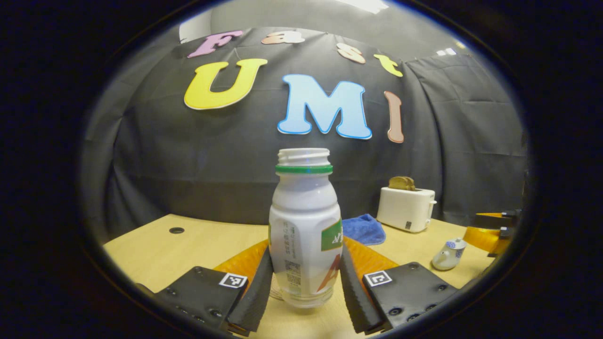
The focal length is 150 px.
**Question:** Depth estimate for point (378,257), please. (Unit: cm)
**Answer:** 8 centimetres

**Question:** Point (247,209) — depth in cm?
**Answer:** 48 centimetres

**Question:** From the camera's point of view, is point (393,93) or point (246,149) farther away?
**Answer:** point (393,93)

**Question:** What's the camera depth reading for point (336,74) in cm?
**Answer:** 55 centimetres

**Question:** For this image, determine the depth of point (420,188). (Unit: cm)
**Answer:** 68 centimetres

